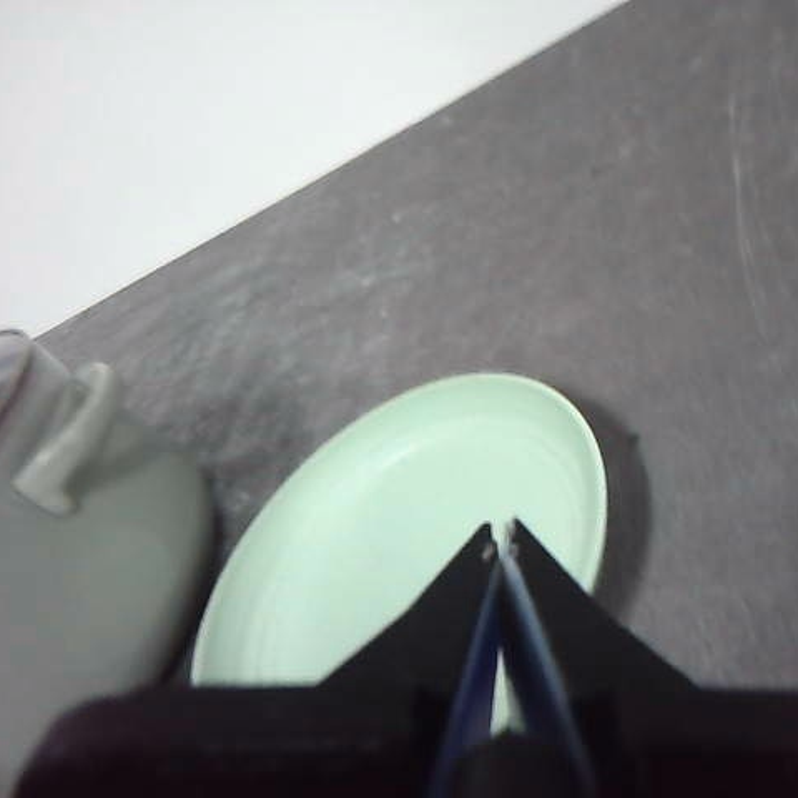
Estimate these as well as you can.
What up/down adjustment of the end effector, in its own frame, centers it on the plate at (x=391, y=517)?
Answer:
down 112 millimeters
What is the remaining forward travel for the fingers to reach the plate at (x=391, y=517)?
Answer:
199 millimeters
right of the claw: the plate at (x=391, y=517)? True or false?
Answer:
false
